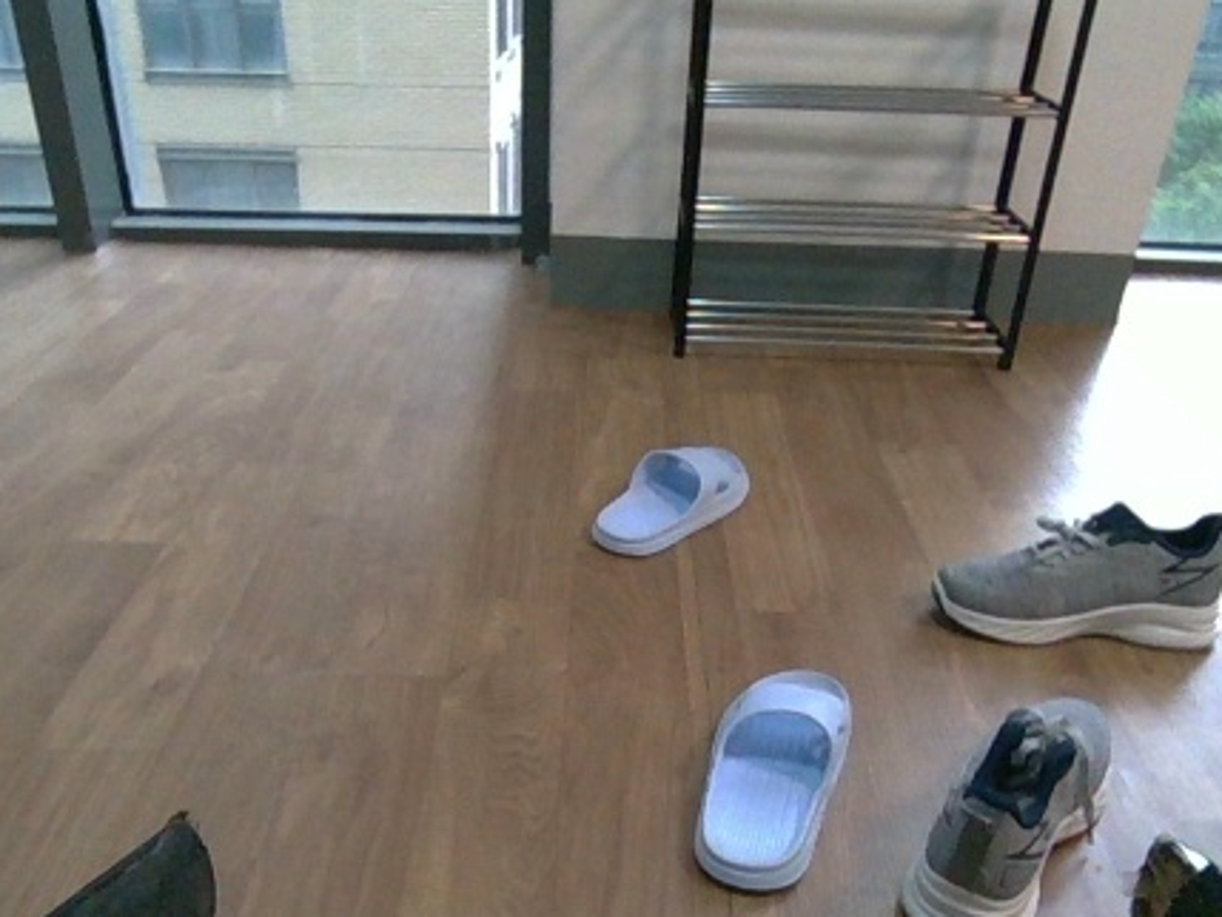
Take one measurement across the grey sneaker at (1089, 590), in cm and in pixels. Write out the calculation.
Real span ≈ 11.0 cm
Edges: (1089, 634), (1091, 518)
Span in pixels = √((1091 - 1089)² + (634 - 518)²) = 116 px
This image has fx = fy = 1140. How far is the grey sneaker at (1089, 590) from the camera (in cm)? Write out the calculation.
Distance = focal length × real span / span in pixels = 1140 × 11.0 / 116 = 108.1 cm
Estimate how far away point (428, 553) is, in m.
1.170
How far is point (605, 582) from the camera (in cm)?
112.5
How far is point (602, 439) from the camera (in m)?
1.418
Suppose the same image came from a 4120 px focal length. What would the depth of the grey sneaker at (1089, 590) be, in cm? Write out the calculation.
Distance = focal length × real span / span in pixels = 4120 × 11.0 / 116 = 390.7 cm
